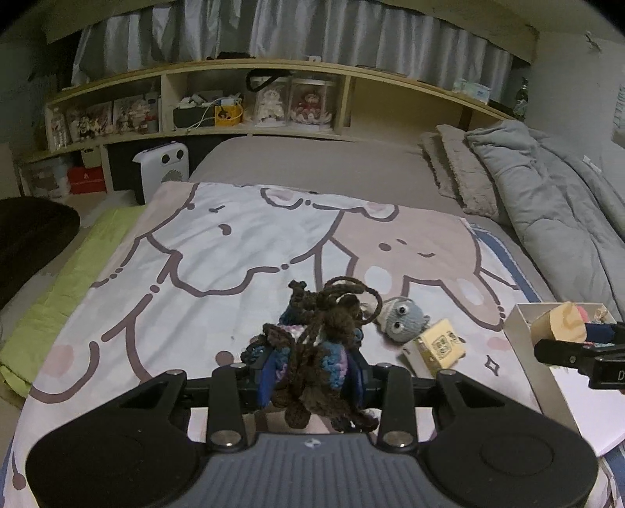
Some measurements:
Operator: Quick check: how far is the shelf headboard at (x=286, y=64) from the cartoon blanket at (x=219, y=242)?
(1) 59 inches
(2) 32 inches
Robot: 2
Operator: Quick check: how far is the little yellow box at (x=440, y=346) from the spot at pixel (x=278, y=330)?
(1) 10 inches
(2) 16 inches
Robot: 1
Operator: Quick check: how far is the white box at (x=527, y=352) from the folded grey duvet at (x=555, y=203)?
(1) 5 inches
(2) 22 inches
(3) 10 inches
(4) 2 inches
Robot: 2
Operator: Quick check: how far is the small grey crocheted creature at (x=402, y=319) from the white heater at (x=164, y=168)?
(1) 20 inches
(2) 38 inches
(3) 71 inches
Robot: 2
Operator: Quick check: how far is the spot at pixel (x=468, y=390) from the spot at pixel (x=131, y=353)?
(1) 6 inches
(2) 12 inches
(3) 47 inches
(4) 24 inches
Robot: 2
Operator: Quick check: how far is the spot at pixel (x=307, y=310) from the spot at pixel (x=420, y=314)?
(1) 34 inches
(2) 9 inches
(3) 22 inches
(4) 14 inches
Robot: 2
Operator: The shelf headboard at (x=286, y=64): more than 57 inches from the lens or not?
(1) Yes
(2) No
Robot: 2
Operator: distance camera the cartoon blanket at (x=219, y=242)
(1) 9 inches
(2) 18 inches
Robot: 2
